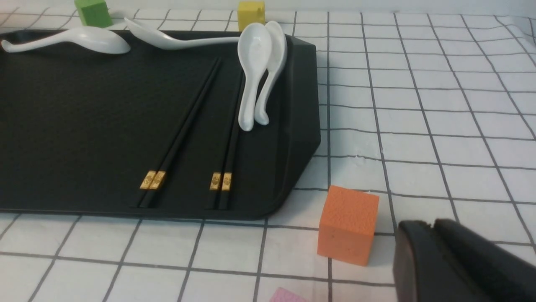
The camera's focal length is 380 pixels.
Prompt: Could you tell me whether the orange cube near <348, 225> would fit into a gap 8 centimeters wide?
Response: yep

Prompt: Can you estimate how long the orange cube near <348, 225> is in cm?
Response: approximately 4.6 centimeters

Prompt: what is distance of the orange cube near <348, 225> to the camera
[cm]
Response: approximately 23.2 centimeters

